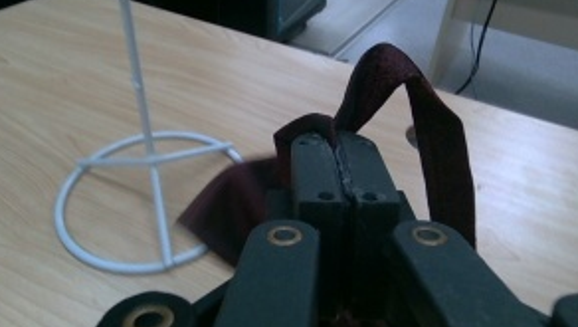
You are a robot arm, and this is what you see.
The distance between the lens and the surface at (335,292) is 8.5 centimeters.
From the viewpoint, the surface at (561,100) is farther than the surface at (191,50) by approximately 118.0 centimeters.
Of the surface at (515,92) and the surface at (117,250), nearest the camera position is the surface at (117,250).
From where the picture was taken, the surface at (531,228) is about 29.8 centimeters away.
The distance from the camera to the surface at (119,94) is 41.2 centimeters.
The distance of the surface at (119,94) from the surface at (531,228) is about 36.8 centimeters.
